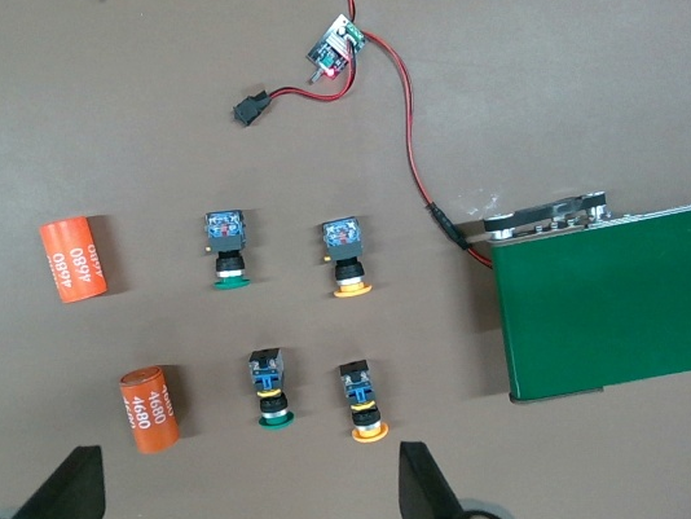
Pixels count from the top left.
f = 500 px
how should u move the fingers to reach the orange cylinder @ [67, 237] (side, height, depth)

Left 8.1 in, up 2.4 in and forward 13.2 in

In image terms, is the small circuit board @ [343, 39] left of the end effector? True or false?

False

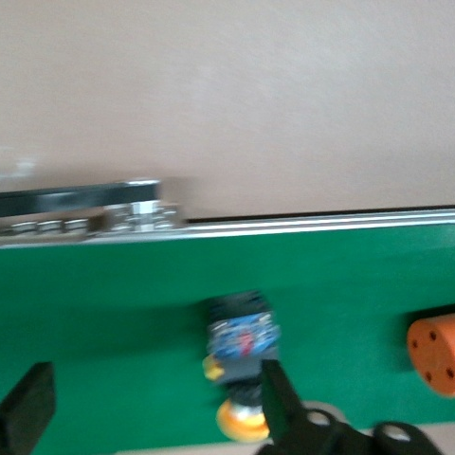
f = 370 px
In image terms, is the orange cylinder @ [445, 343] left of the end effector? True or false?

False

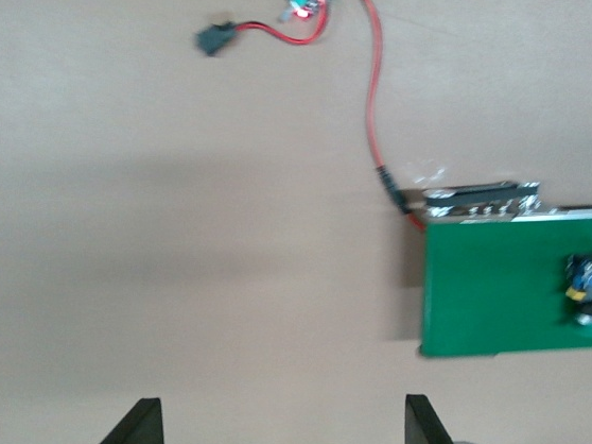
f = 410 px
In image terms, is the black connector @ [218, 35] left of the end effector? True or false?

True

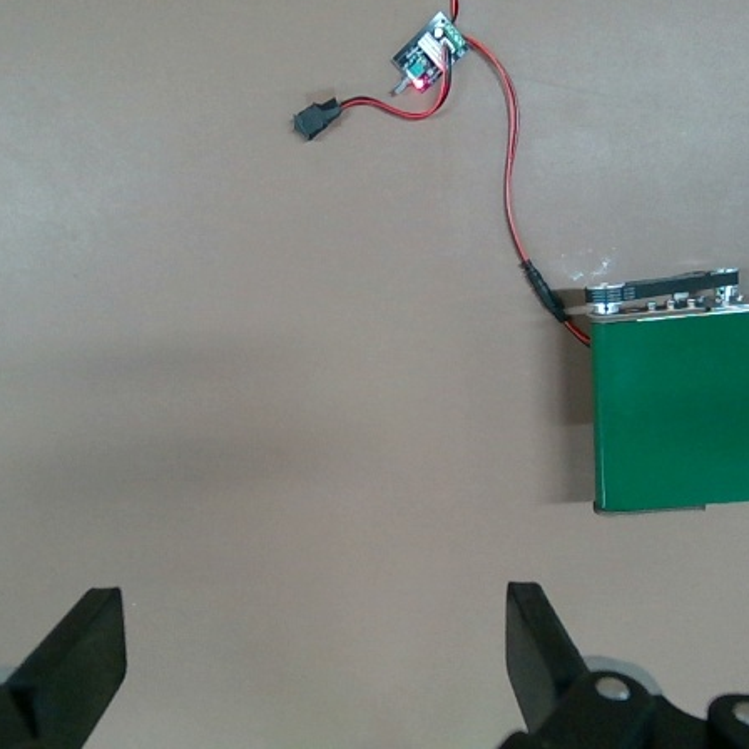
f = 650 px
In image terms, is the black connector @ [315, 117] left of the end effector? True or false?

True

